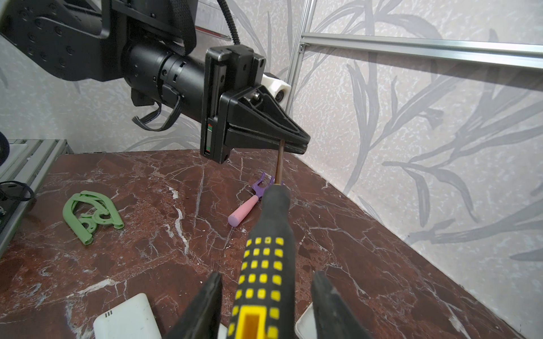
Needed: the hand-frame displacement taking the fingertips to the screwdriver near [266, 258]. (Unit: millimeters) right 2, up 19 and back 3
